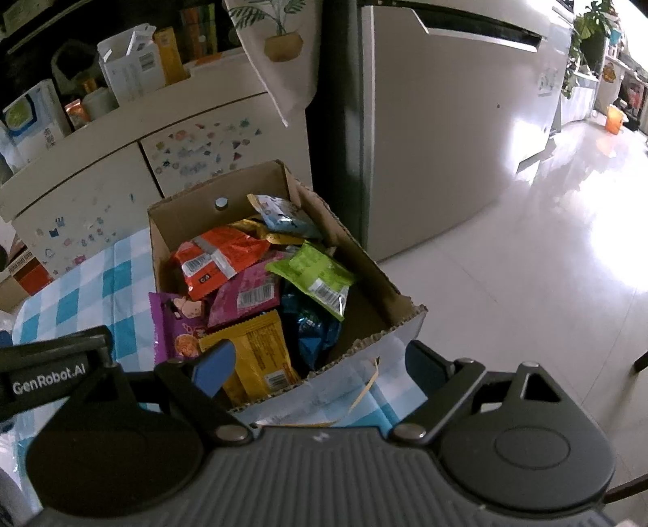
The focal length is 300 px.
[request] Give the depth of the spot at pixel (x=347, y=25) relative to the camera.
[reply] approximately 0.35 m
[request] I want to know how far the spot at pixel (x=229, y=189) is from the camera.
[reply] approximately 0.37 m
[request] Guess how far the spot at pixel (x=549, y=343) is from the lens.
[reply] approximately 0.55 m
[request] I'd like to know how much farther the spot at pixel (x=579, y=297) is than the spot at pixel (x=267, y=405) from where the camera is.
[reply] approximately 0.44 m
